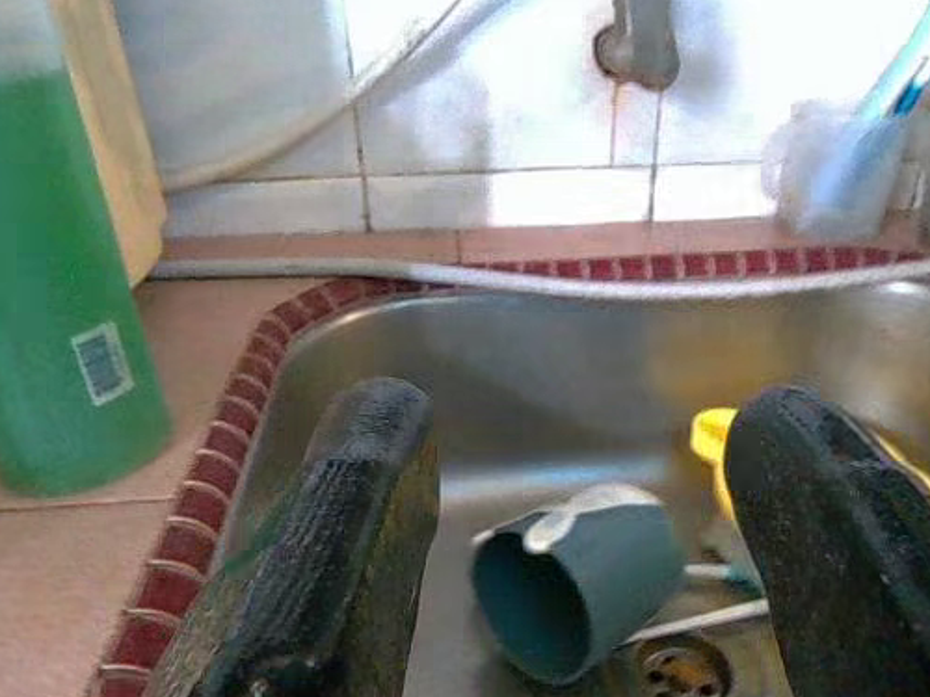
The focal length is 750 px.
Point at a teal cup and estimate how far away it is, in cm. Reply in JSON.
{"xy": [579, 588], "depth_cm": 34.5}
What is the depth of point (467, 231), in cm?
50.4
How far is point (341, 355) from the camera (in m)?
0.41
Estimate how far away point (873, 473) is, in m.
0.08
